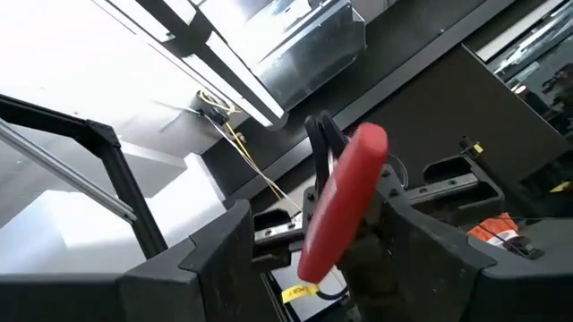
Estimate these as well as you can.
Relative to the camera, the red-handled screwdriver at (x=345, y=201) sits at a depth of 0.1 m.
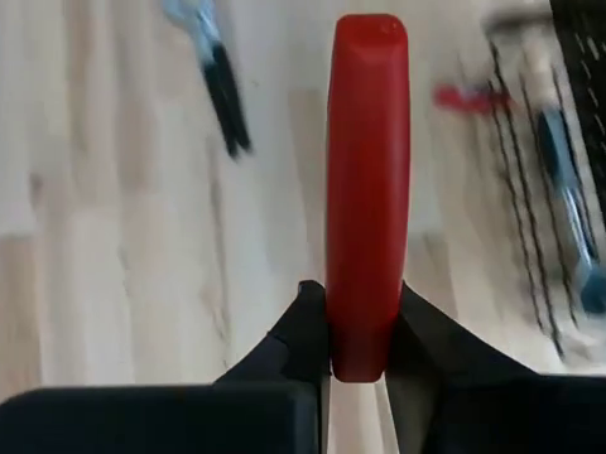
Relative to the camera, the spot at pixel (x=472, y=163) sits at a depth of 0.4 m.
